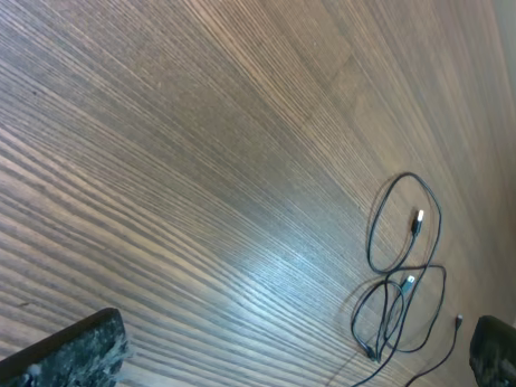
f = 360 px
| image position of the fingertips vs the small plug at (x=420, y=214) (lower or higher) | lower |
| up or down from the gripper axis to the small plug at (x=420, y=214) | down |
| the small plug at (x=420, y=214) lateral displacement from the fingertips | 6.1 inches to the right |
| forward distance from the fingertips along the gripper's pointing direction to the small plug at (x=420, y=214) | 14.1 inches |
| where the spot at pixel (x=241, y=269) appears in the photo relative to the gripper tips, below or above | above |
